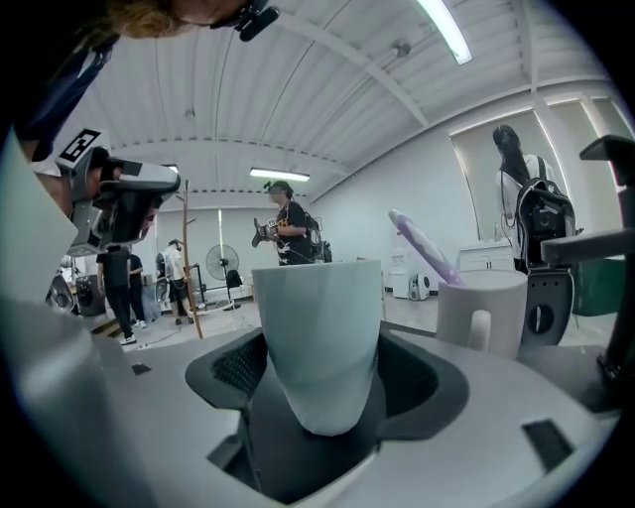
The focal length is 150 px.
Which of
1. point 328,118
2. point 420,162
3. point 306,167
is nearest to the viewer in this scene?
point 328,118

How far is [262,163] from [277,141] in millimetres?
756

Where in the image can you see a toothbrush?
[423,242]

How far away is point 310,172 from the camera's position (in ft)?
11.683

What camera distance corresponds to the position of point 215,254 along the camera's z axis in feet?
10.124

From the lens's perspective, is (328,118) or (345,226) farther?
(345,226)

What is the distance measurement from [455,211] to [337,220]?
2974 millimetres

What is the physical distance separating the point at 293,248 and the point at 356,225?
2.672 m

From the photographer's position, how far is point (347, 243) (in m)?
4.104

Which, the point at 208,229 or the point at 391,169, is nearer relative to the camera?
the point at 391,169

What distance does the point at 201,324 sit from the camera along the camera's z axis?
2106 mm

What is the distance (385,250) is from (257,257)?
359.2cm

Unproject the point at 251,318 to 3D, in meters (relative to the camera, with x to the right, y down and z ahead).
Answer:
(-1.222, 1.165, 2.418)

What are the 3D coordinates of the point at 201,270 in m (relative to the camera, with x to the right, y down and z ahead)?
(-3.278, 0.460, 3.521)

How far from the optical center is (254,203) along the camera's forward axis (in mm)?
4161

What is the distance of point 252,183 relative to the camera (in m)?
3.600

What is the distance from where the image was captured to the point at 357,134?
2.315 metres

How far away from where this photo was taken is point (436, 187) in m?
2.081
